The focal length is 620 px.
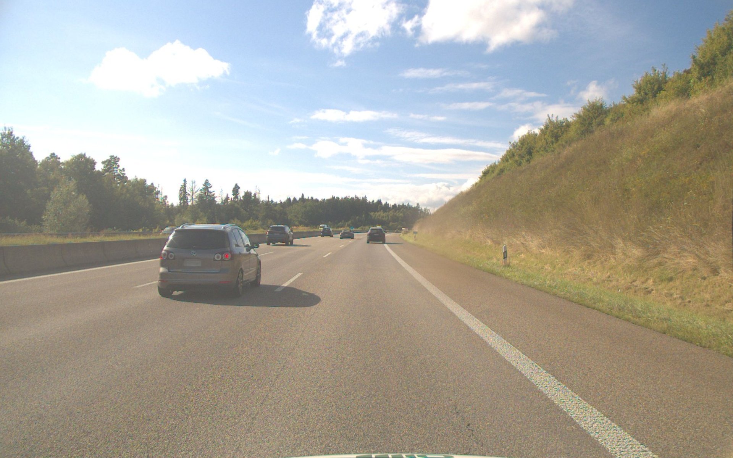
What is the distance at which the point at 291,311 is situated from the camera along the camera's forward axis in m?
11.4

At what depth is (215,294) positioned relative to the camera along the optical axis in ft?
37.8

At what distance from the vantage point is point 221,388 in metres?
5.92

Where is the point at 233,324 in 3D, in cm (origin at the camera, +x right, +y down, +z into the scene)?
(-220, 150, 975)

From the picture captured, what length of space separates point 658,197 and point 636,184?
623cm

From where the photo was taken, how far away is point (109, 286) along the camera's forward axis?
15.7 metres

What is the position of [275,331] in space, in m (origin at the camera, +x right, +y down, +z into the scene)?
(-1.46, 1.52, 9.23)

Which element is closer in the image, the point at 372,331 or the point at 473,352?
the point at 473,352

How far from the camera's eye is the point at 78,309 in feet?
36.9

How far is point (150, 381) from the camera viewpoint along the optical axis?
20.1 ft

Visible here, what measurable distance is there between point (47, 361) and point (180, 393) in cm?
239

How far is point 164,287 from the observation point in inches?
446

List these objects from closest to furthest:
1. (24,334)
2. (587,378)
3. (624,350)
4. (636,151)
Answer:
(587,378) < (624,350) < (24,334) < (636,151)

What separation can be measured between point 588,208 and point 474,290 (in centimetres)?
1313

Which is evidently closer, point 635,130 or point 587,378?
point 587,378

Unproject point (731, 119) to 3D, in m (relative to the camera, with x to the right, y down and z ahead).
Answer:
(15.36, -4.32, 26.39)

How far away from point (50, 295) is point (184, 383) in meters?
9.32

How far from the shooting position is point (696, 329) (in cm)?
938

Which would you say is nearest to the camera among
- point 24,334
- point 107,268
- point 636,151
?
point 24,334

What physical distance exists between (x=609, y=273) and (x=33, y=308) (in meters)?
15.9

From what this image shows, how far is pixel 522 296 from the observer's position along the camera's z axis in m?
14.5

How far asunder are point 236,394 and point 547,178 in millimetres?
49083

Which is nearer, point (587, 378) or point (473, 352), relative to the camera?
point (587, 378)
